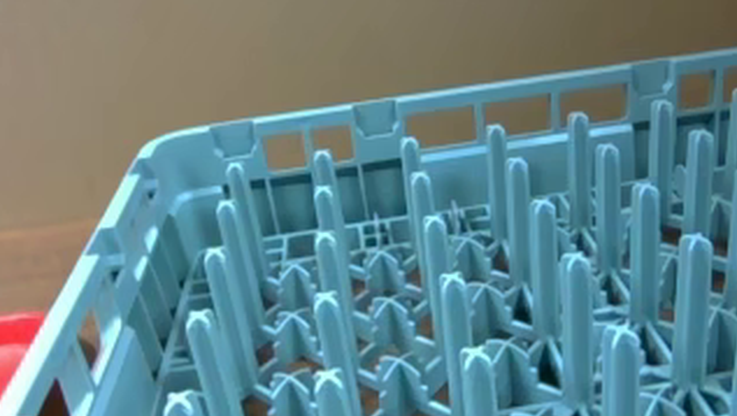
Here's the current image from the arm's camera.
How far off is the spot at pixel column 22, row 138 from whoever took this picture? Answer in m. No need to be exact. 0.60 m.
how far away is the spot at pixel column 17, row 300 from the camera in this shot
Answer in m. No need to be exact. 0.53 m.
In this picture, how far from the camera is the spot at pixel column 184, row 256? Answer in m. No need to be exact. 0.47 m.
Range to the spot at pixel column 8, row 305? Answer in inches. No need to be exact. 21 in.
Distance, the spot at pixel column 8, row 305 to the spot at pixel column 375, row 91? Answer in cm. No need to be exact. 31 cm.
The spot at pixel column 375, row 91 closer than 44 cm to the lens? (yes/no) No.
